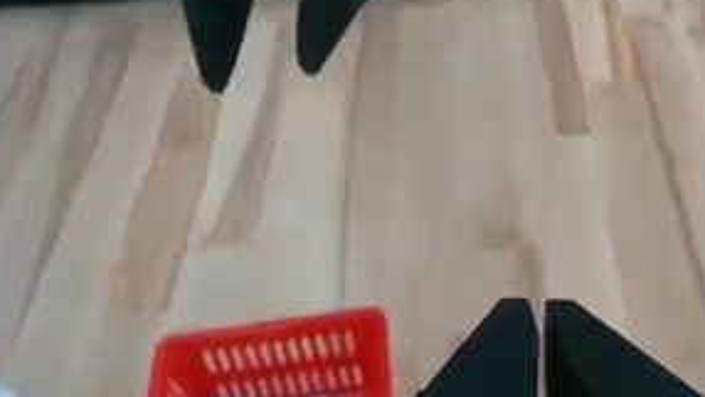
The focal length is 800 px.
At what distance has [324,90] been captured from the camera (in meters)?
0.615

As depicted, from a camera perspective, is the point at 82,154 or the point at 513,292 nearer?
the point at 513,292

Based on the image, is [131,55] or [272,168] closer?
[272,168]

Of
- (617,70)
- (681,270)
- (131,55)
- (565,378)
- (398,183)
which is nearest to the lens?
(565,378)

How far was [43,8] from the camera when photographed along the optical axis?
29.49 inches

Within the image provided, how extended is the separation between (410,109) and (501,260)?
0.503ft

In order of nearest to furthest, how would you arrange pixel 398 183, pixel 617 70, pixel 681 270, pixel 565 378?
pixel 565 378 < pixel 681 270 < pixel 398 183 < pixel 617 70

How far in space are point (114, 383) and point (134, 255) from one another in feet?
0.302

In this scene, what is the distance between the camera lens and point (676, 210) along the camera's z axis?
482 mm

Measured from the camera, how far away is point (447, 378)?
79mm

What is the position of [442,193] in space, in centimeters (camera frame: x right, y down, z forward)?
(6.1, -0.3, 52.5)

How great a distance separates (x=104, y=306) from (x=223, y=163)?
0.127 m

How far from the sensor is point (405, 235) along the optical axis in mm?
506

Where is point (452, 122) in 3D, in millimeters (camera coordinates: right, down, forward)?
(73, -54, 570)

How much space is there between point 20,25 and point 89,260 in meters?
0.296

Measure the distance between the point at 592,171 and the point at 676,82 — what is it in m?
0.113

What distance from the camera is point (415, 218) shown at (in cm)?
51.4

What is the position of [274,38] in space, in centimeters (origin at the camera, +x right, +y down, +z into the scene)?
(-5.9, -13.0, 66.9)

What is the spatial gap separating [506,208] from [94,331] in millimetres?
257

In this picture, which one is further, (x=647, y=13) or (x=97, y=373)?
(x=647, y=13)

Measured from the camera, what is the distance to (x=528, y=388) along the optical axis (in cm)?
7.6

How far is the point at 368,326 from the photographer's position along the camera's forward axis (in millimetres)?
408

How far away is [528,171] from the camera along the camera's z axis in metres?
0.524
